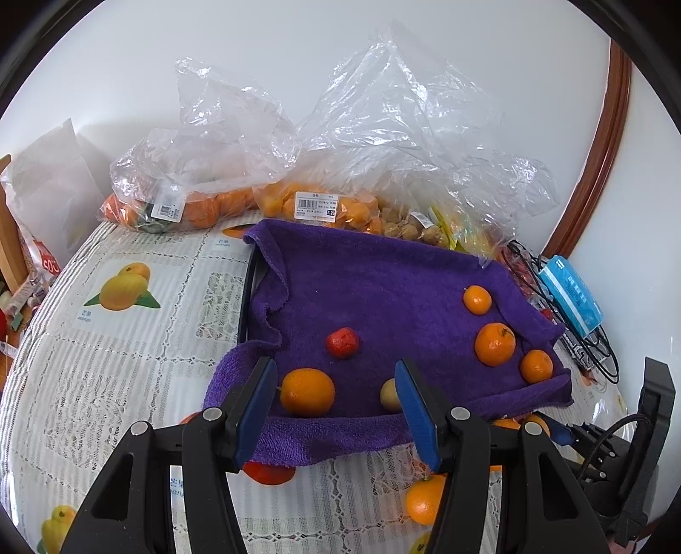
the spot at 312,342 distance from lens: 8 in
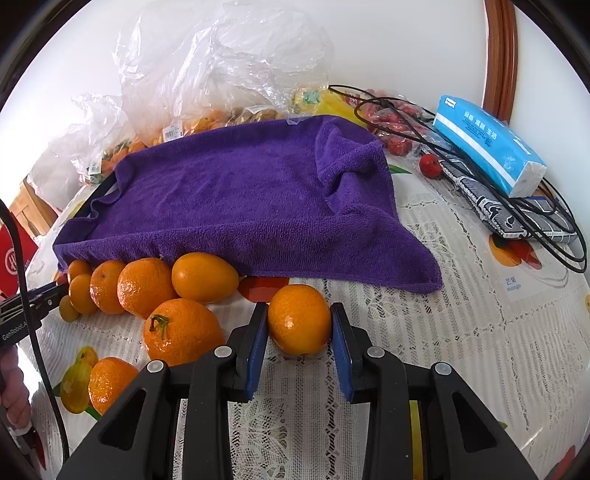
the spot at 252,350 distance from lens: 3 in
